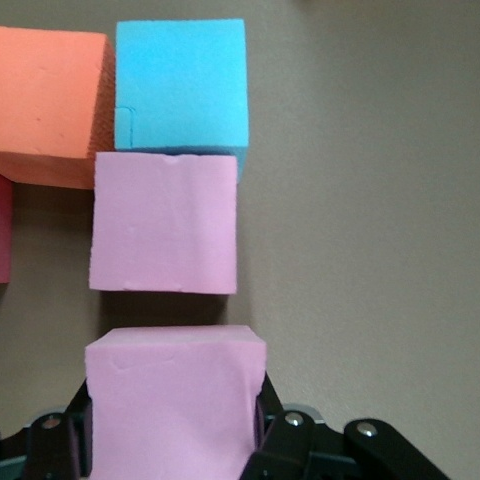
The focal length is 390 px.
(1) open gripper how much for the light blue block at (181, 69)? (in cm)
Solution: 5.8
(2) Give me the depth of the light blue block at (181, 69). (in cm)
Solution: 17.3
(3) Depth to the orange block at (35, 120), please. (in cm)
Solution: 17.0
